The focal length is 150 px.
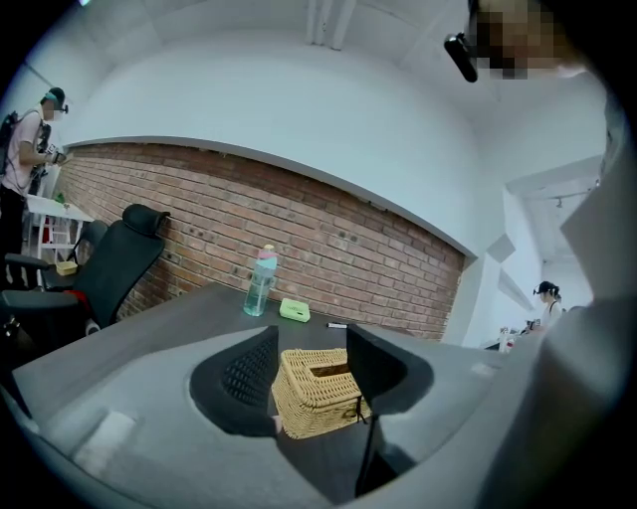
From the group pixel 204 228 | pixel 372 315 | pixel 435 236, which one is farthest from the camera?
pixel 435 236

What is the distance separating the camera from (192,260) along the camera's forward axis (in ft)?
2.215

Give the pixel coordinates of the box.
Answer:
(314, 394)

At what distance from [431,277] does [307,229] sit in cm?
93.4

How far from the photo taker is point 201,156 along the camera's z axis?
66.7 centimetres

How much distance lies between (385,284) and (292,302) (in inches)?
22.03

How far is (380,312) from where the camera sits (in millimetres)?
849

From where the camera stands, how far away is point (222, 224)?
704 millimetres

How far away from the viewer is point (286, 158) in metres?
0.620

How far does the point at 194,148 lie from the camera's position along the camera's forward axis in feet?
2.147

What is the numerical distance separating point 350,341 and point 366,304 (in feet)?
2.669

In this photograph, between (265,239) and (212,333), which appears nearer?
(212,333)

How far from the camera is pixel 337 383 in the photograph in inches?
7.73

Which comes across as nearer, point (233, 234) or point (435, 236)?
point (233, 234)

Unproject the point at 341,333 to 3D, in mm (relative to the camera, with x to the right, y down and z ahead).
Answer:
(112, 353, 604)

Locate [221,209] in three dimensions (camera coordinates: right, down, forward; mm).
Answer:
(-500, -231, 702)

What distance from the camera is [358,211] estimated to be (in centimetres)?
82.0

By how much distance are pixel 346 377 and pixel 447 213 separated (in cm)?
109.1
